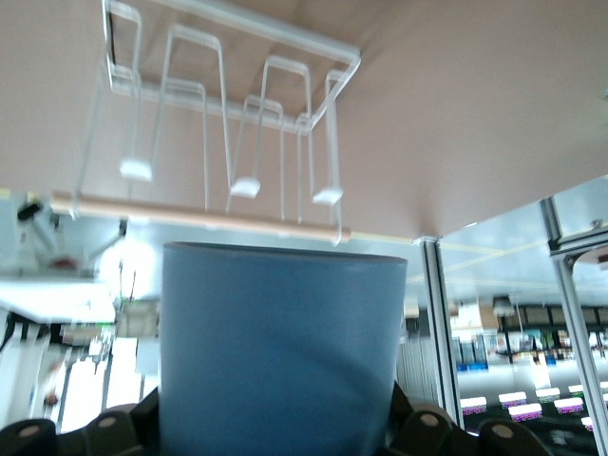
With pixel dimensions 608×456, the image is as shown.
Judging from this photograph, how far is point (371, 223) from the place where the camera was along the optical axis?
2.819 feet

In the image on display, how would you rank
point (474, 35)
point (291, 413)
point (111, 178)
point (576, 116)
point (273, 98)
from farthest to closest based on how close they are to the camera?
point (111, 178) → point (576, 116) → point (273, 98) → point (474, 35) → point (291, 413)

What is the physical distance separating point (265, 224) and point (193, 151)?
252 mm

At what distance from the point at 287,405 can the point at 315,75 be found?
0.36m

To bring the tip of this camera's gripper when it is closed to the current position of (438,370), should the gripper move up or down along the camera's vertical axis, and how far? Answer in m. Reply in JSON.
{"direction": "down", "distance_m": 0.263}

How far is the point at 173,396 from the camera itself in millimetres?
100

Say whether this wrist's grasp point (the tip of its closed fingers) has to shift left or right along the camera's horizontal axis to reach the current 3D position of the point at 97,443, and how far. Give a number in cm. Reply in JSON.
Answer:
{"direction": "left", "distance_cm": 4.5}

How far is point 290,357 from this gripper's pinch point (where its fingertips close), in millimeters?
81

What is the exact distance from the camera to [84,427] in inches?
4.19

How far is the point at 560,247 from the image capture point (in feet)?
3.26

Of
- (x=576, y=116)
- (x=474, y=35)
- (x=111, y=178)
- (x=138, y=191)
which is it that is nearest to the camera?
(x=474, y=35)

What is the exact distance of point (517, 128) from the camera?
0.50 metres

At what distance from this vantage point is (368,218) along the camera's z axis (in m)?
0.83

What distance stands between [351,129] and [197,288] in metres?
0.43

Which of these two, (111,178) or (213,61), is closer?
(213,61)

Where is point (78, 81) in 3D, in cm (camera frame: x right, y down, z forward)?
(-23.9, -15.8, 38.1)

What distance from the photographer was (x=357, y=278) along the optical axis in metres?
0.09

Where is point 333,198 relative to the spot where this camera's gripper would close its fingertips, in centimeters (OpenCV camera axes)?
(3.3, -9.1, 14.4)

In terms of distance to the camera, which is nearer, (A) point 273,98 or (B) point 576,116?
(A) point 273,98

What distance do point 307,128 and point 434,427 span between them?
0.41 metres

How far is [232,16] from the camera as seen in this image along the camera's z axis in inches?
12.36

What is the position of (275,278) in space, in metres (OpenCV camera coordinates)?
(-0.007, 0.011, 0.088)

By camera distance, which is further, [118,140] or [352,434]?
[118,140]

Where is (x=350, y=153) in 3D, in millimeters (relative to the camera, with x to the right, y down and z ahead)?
(64, -116, 545)

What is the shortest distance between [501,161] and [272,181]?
1.221ft

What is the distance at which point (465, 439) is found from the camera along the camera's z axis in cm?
10.5

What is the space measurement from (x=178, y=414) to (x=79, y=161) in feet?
1.80
